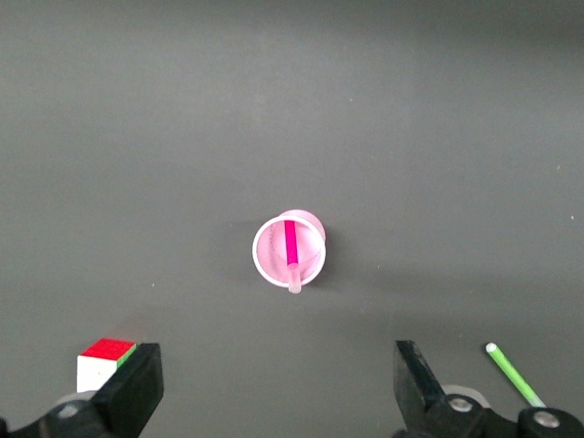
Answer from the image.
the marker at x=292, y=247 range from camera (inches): 20.3
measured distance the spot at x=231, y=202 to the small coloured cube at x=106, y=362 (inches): 11.7
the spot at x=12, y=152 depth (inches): 24.3
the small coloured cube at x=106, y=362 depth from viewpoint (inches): 23.0
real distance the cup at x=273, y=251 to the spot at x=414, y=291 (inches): 8.4
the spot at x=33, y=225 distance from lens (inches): 24.8
